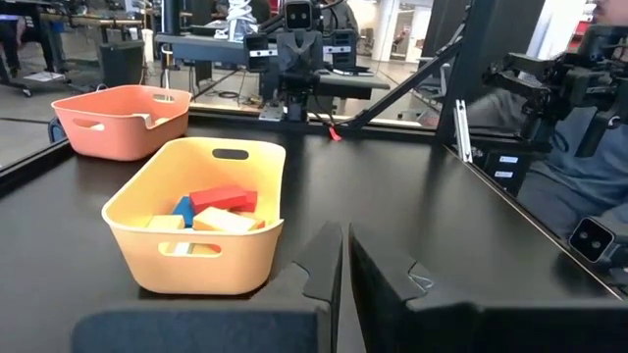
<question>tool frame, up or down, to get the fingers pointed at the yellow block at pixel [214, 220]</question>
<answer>down</answer>
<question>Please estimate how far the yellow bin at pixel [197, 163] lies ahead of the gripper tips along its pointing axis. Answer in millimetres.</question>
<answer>285</answer>
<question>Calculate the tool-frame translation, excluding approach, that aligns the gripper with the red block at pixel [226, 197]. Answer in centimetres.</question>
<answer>left by 11.6, down by 9.0</answer>
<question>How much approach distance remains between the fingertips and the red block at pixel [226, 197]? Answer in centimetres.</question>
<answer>24.2</answer>
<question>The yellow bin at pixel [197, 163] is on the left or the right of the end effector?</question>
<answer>left</answer>
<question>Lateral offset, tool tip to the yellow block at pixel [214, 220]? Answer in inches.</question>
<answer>left by 4.6</answer>
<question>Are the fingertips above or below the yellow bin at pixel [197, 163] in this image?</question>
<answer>below</answer>
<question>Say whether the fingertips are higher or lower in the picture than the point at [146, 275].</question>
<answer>higher</answer>
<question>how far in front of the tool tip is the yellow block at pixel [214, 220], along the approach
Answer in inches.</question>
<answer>7.7</answer>
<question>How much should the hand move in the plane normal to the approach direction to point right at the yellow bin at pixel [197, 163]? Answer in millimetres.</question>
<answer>left by 161, down by 61</answer>
